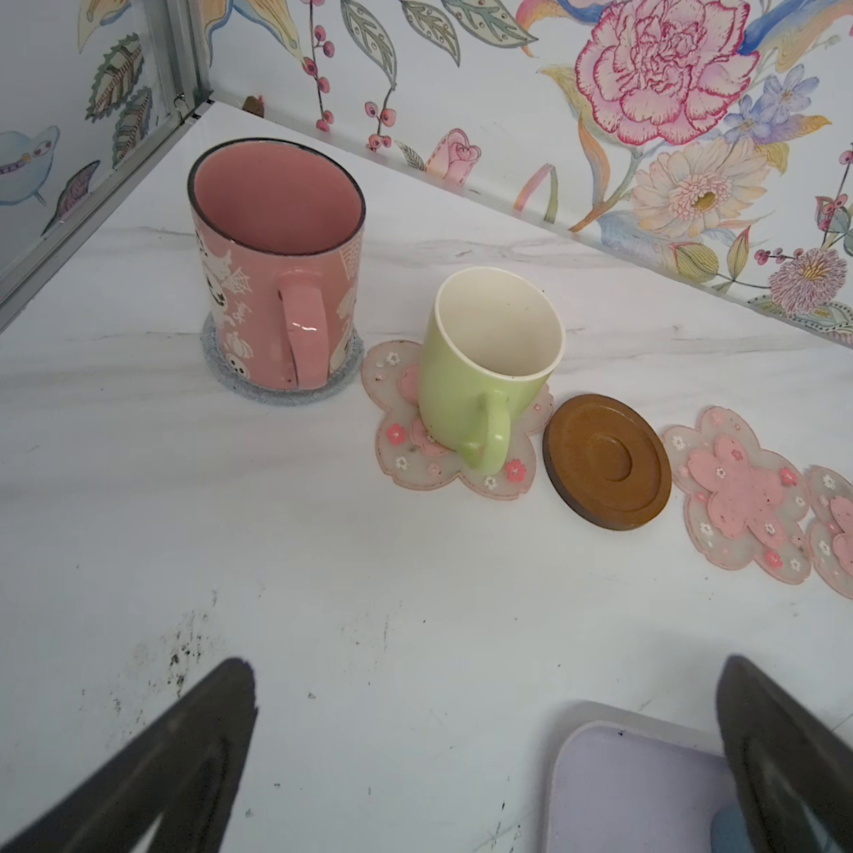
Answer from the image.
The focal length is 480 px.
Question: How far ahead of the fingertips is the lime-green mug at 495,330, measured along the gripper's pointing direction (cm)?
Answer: Roughly 25.4 cm

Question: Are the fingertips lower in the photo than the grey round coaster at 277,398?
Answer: Yes

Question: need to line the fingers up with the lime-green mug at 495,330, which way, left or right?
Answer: Right

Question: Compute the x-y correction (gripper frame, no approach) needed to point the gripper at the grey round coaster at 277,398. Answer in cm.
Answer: 13.8 cm to the left / 4.9 cm down

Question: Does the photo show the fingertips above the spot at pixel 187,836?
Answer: Yes

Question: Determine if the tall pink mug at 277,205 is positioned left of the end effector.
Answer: Yes

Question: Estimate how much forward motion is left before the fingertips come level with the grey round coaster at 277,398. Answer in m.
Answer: Roughly 0.237 m

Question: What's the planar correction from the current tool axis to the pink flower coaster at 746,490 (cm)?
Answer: 23.4 cm to the right / 15.6 cm down

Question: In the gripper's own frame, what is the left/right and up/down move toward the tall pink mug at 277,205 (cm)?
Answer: 12.3 cm to the left / 6.3 cm up

